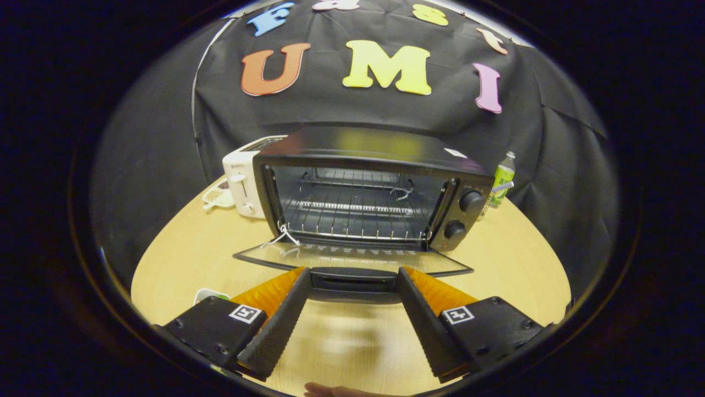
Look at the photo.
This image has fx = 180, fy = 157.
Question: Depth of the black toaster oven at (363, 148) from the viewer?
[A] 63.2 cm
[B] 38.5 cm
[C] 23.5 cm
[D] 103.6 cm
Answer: [C] 23.5 cm

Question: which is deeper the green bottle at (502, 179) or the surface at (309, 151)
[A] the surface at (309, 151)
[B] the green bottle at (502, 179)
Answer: [B] the green bottle at (502, 179)

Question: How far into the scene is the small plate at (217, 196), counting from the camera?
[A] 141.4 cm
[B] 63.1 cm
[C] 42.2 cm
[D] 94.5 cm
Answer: [C] 42.2 cm

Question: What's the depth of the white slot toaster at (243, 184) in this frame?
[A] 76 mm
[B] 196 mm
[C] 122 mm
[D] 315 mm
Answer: [D] 315 mm

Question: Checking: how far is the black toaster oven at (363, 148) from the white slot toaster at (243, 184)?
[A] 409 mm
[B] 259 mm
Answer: [B] 259 mm

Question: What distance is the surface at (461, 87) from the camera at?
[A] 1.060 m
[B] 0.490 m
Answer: [B] 0.490 m

